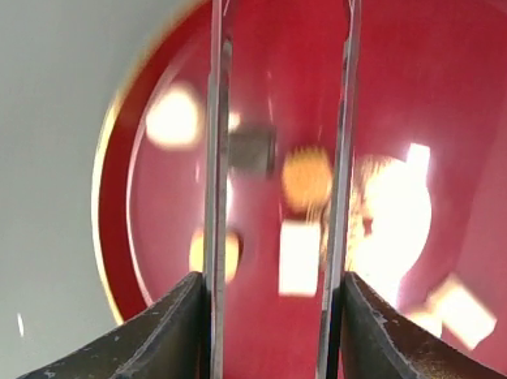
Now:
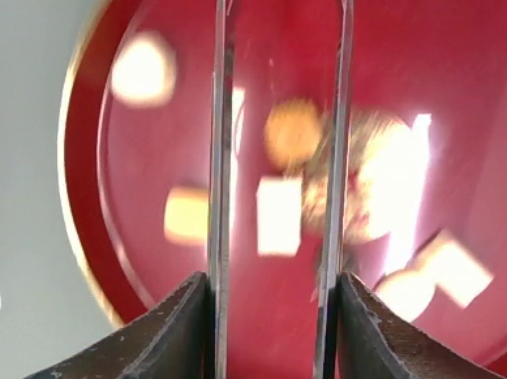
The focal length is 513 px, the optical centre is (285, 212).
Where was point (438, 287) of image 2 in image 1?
[446, 327]
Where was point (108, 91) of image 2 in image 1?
[143, 132]
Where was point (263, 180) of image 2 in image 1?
[285, 224]
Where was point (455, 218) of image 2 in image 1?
[462, 264]
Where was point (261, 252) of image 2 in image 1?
[282, 292]
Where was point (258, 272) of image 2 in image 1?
[277, 310]
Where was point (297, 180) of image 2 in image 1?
[316, 224]
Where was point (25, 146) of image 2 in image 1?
[57, 182]
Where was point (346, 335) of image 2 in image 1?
on the gripper
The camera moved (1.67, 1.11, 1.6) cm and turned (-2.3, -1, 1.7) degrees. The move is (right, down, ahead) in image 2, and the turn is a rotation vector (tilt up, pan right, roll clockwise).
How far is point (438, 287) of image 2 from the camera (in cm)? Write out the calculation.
Match in image 1: (446, 327)
Lens distortion: small
With the camera's turn undone = (446, 327) rotated by (2.3, 1, -1.7) degrees = (458, 301)
Shift in x = 458 - 438 = 20 px
Pixels from centre = 458 - 285 = 173 px
Depth = (focal length * move right - pixels from centre * move ahead) / shift = (513 * 1.67 - 173 * 1.6) / 20 = (856.71 - 276.8) / 20 = 579.91 / 20 = 29.0 cm
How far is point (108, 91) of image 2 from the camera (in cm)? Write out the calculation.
Match in image 1: (143, 132)
Lens distortion: small
With the camera's turn undone = (143, 132) rotated by (2.3, 1, -1.7) degrees = (149, 115)
Shift in x = 149 - 108 = 41 px
Pixels from centre = 149 - 285 = -136 px
Depth = (focal length * move right - pixels from centre * move ahead) / shift = (513 * 1.67 - (-136) * 1.6) / 41 = (856.71 - (-217.6)) / 41 = 1074.31 / 41 = 26.2 cm
